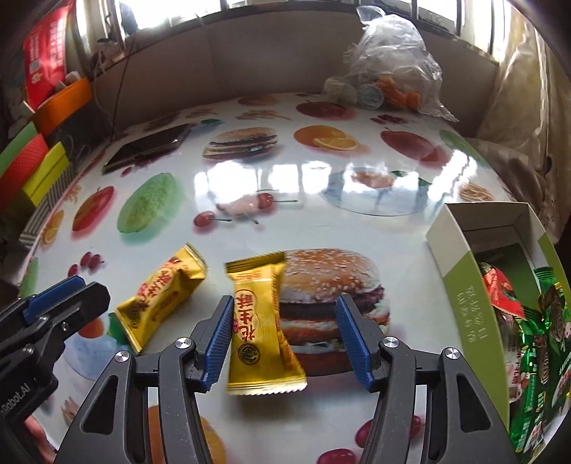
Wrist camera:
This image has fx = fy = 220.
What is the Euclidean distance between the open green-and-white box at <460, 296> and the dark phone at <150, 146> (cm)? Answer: Roughly 40.4 cm in a straight line.
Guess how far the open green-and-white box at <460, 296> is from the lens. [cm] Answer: 10.2 cm, roughly.
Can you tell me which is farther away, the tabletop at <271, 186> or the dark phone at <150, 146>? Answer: The dark phone is the more distant one.
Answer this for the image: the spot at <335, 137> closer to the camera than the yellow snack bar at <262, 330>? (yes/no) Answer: No.
